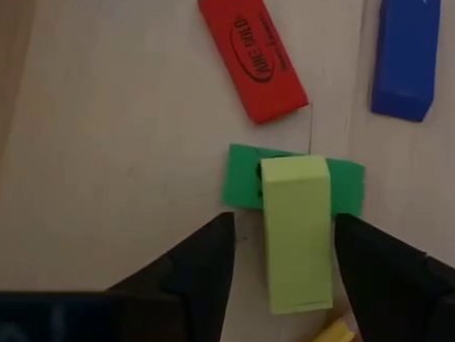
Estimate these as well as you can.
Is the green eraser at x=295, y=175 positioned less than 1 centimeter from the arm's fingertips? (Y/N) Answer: N
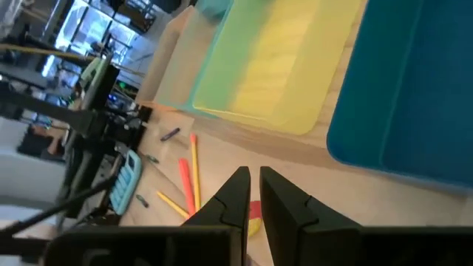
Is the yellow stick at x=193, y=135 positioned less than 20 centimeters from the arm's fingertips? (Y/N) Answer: N
